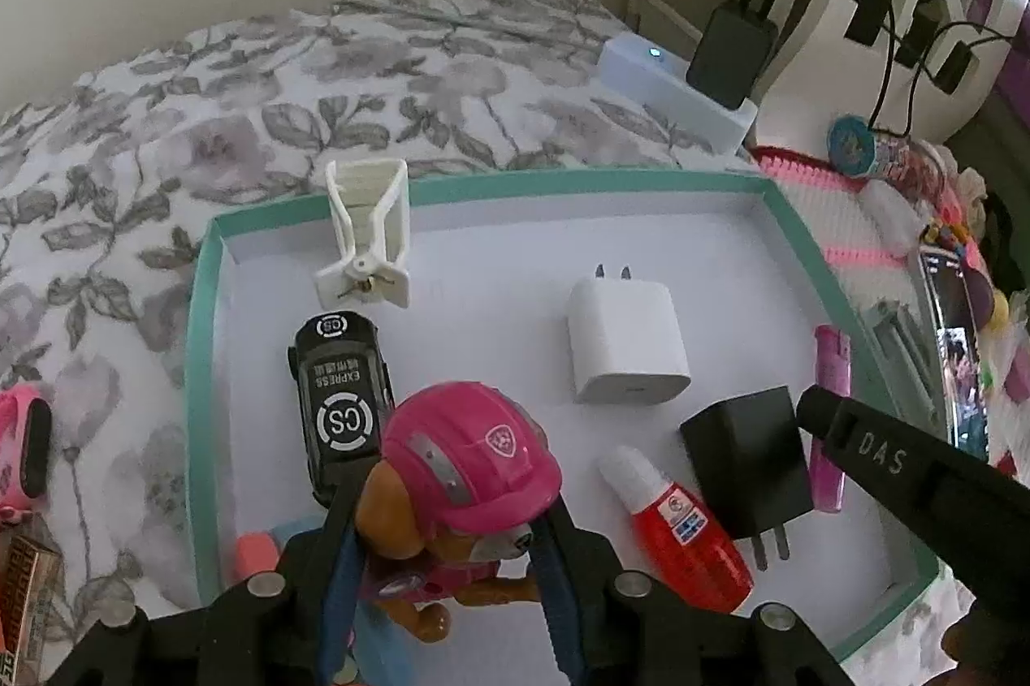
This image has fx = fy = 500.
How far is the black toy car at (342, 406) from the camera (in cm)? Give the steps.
Real size: about 3.2 cm
Endpoints: (300, 414), (393, 397)
Apparent size = sqrt((393 - 300)^2 + (414 - 397)^2) = 95 px
Depth = focal length * real size / apparent size = 500 * 3.2 / 95 = 16.8 cm
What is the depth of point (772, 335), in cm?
21.2
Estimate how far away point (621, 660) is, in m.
0.064
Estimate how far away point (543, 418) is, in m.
0.189
